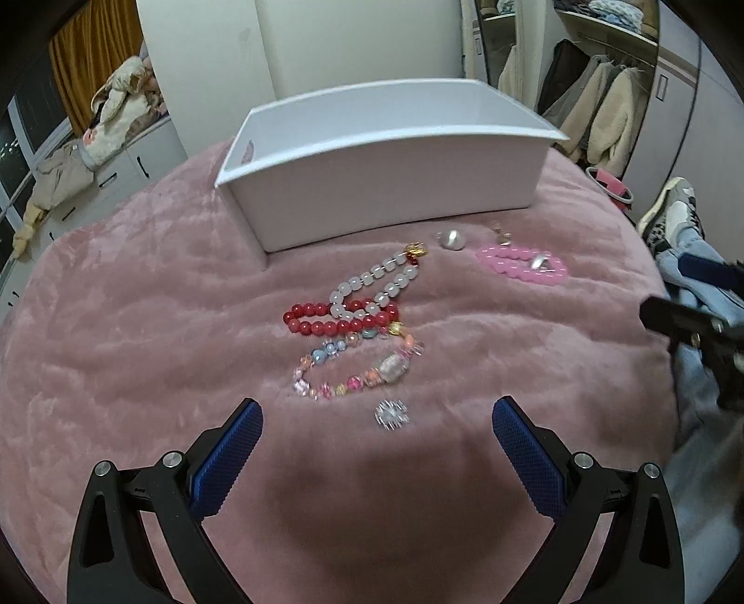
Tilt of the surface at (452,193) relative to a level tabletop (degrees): 84
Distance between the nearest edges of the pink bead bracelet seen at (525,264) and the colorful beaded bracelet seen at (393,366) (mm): 92
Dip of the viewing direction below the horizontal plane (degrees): 55
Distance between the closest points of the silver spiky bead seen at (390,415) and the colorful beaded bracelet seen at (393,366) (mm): 12
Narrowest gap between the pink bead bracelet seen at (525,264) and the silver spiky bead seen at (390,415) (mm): 134
